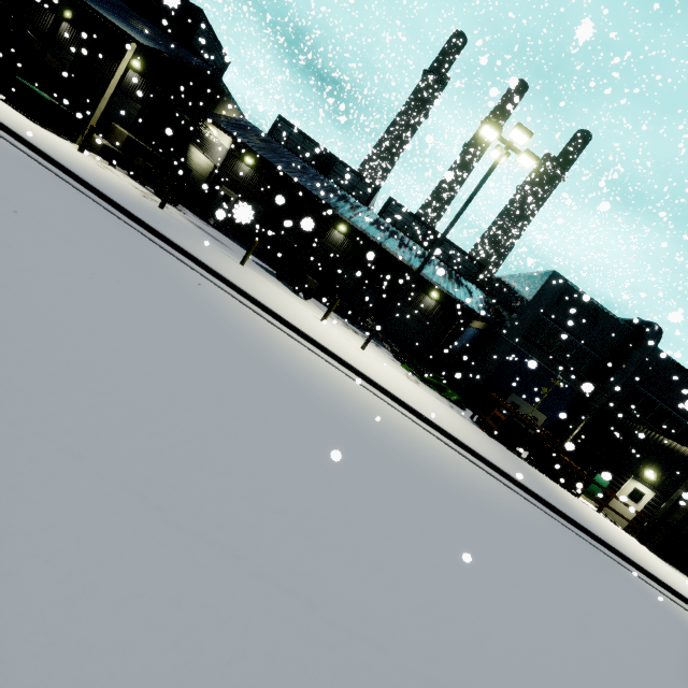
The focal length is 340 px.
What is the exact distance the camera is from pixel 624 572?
9727mm

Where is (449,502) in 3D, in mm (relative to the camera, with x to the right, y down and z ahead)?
(1848, 2767, 6004)

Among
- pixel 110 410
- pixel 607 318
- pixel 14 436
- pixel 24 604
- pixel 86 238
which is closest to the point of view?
pixel 24 604

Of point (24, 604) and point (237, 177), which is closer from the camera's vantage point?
point (24, 604)

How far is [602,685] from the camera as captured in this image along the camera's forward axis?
12.9 feet

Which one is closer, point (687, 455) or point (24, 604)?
point (24, 604)

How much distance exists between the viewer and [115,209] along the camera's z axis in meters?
9.52

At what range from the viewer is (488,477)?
376 inches

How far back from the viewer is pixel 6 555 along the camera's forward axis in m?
1.66

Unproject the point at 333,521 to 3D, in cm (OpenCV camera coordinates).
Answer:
(-10, 180, 348)

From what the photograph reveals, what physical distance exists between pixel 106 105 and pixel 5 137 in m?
10.1

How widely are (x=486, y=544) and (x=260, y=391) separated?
4.25 metres

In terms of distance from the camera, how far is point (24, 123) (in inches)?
452

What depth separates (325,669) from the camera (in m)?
2.13

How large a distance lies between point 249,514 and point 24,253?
175 inches

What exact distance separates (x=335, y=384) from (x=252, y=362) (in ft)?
8.74

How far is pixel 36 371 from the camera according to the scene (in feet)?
9.14

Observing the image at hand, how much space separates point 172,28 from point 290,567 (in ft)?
98.6

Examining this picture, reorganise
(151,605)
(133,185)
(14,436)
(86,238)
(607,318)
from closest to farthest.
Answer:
(151,605)
(14,436)
(86,238)
(133,185)
(607,318)

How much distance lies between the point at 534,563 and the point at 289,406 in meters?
5.06

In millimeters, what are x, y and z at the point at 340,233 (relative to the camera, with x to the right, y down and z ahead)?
(-313, -9174, 28641)

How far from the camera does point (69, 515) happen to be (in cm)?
199

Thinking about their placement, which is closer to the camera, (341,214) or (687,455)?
(687,455)
